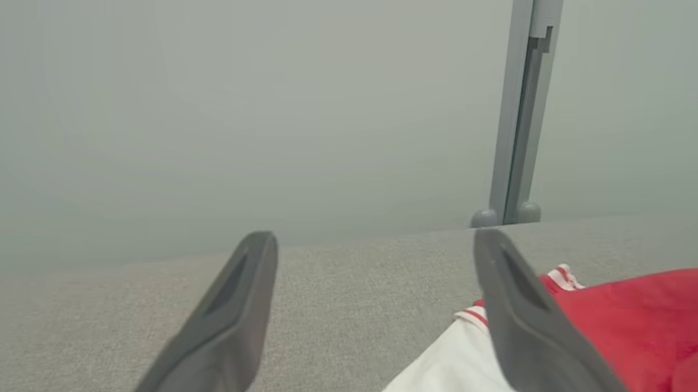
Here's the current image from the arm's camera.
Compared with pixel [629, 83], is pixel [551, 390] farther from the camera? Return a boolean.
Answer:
false
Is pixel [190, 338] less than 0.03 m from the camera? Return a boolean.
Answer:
false
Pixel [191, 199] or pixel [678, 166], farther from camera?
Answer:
pixel [678, 166]
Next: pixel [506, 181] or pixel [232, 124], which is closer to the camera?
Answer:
pixel [232, 124]
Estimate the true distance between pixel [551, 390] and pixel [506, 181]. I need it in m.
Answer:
0.706 m
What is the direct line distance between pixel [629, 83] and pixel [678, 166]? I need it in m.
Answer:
0.185 m
